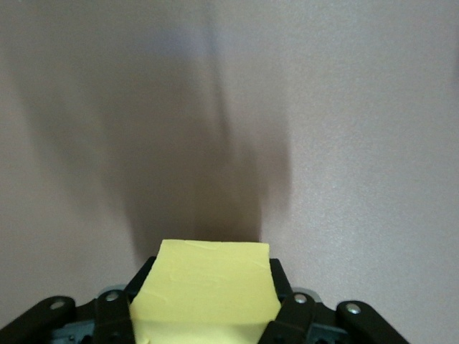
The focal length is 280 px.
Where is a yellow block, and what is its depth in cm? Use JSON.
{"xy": [208, 292], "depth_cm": 12.2}
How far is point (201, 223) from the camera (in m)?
0.172
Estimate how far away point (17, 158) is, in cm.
16.8
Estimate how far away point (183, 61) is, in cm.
14.6
